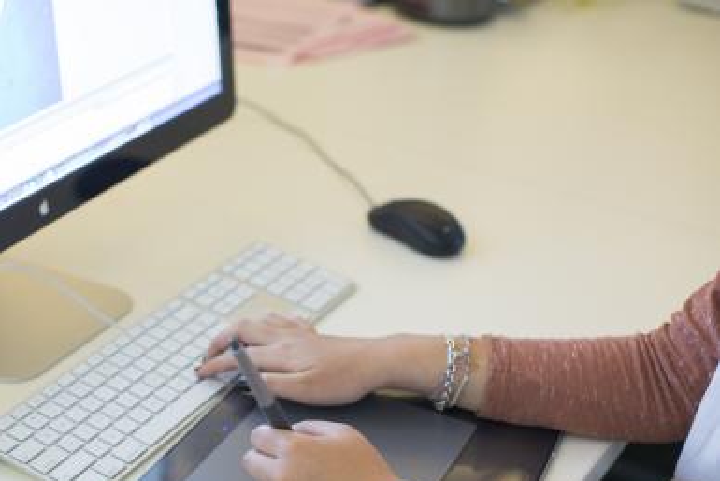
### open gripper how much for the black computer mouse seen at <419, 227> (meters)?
~0.05 m

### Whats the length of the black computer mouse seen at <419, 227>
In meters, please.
~0.10 m

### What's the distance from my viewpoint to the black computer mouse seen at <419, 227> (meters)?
~1.79 m

